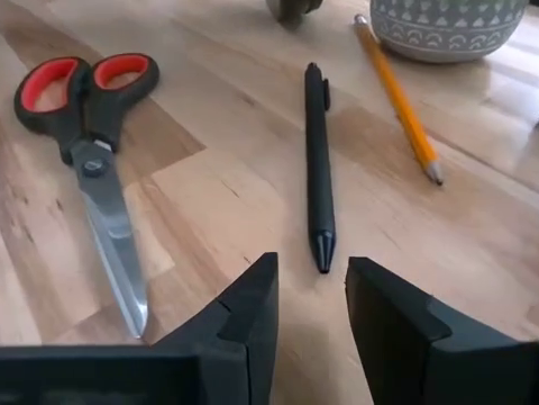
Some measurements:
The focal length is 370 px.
- Which side of the orange pencil seen at x=399, y=101 is the inner side, facing the black pen seen at x=317, y=169, in the image, right or left?
A: left B: right
- A
- To swap the orange pencil seen at x=399, y=101 and the black pen seen at x=317, y=169, which way should someone at the camera slide the black pen seen at x=317, y=169, right or left?
A: right B: left
- A
- If objects were handed over in order from the top of the image to the bottom, which of the orange pencil seen at x=399, y=101 or the black pen seen at x=317, y=169 would be handed over first?
A: the orange pencil B: the black pen
- A
